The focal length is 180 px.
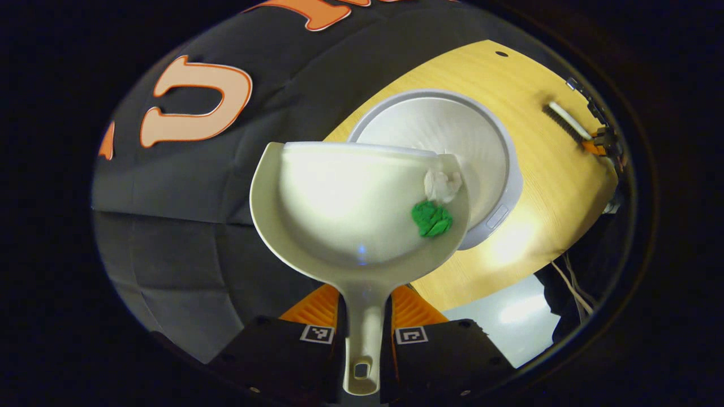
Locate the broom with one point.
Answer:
(565,121)

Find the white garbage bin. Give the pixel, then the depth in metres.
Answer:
[498, 147], 0.172 metres

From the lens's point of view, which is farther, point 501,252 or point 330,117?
point 330,117

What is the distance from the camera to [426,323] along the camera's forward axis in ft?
0.240

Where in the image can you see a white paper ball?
(442, 182)

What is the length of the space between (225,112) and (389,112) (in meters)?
0.369

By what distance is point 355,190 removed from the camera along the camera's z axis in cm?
16.5

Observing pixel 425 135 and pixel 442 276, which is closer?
pixel 425 135

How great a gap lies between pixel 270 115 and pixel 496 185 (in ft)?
1.692

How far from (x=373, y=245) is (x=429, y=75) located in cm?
62.3

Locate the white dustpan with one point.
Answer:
[339,209]

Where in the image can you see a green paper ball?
(431, 219)

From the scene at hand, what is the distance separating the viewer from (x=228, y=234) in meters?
0.573

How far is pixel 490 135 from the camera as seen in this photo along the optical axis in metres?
0.177

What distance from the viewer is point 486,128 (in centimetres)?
17.8

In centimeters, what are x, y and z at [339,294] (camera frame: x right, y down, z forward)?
(-1.5, 6.8, 10.9)

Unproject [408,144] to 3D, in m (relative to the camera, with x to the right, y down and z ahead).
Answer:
(0.077, -0.112, 0.269)

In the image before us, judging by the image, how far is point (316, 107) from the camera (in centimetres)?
44.2

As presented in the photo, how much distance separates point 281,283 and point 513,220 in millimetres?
804

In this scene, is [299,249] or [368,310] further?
[299,249]

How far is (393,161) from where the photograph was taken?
0.167 meters

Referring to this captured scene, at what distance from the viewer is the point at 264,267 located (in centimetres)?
60.7
